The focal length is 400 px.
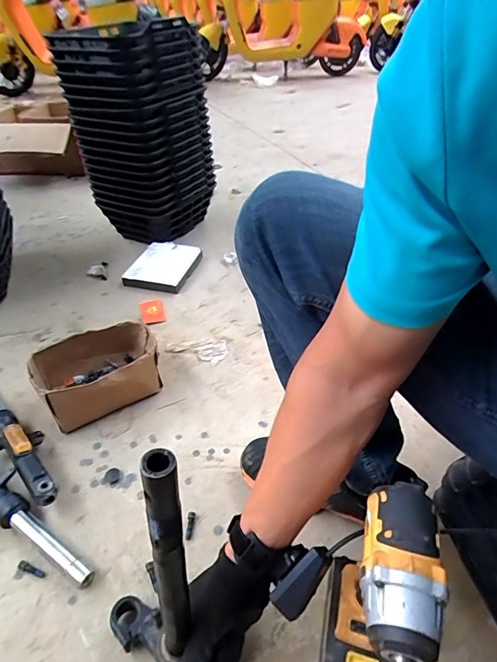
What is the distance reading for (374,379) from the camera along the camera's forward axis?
0.337 metres

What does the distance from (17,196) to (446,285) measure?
174.7cm

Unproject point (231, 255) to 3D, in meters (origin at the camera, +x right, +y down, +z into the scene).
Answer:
(-0.048, -0.217, 1.151)

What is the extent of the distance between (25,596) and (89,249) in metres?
0.943

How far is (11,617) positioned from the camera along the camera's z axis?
1.655 feet

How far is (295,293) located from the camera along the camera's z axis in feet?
1.226

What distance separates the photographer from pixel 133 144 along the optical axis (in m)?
1.006

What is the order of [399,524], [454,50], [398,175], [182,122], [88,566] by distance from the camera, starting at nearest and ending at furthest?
1. [454,50]
2. [398,175]
3. [399,524]
4. [88,566]
5. [182,122]

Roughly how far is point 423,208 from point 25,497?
64.7 centimetres

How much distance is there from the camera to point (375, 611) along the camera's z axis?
29.5 cm

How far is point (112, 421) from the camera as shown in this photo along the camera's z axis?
725 millimetres

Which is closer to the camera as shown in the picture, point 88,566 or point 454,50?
point 454,50

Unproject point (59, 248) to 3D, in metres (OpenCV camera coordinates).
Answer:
(-0.581, -0.255, 1.236)

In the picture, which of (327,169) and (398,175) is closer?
(398,175)

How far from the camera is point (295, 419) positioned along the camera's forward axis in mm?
366

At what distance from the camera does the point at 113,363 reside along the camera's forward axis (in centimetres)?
82.4

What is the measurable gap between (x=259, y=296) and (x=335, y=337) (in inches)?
5.09

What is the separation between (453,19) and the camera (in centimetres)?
17.9

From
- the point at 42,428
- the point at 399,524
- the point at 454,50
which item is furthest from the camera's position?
the point at 42,428

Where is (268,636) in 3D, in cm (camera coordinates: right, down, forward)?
(2.4, 36.7, 48.4)

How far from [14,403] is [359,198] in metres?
0.726

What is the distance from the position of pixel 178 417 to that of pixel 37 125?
148.7 centimetres

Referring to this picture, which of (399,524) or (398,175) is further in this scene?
(399,524)
